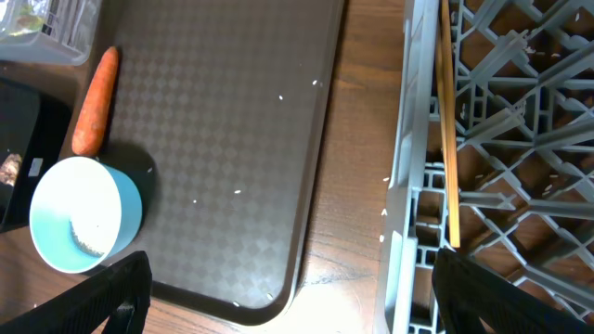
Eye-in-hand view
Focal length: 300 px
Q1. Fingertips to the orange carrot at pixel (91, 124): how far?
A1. 356 mm

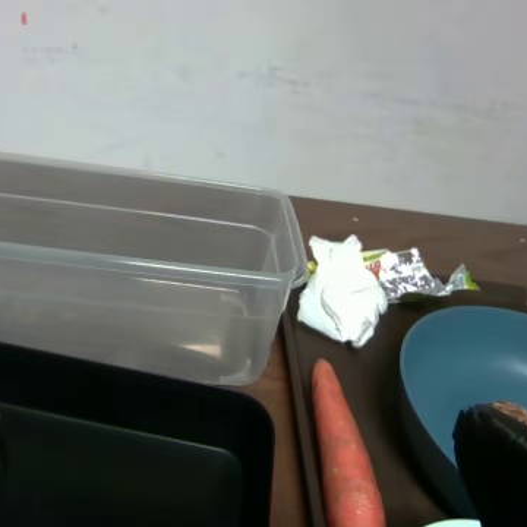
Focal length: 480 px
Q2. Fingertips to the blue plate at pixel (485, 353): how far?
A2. 330 mm

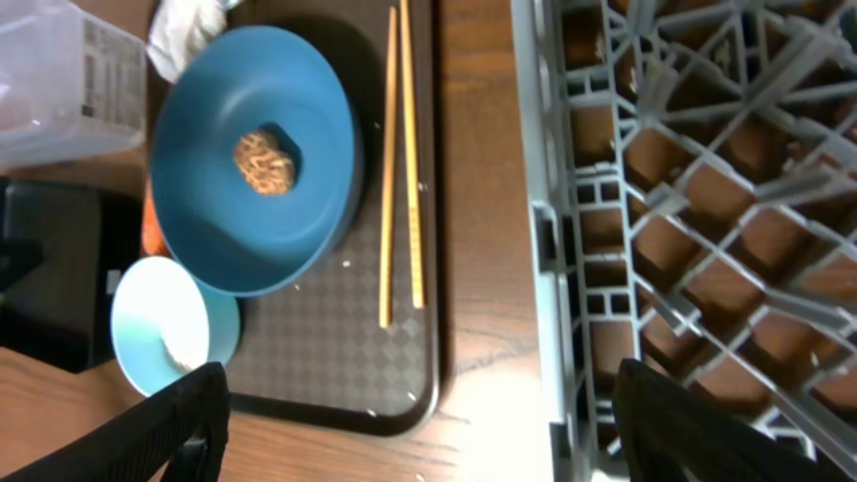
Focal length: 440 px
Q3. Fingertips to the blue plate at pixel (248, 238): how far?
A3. 326 mm

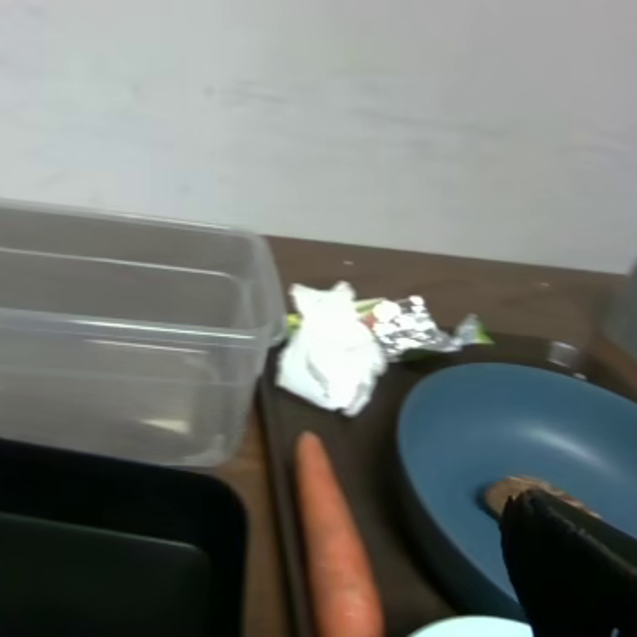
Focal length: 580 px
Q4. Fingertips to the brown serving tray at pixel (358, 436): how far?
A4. 285 mm

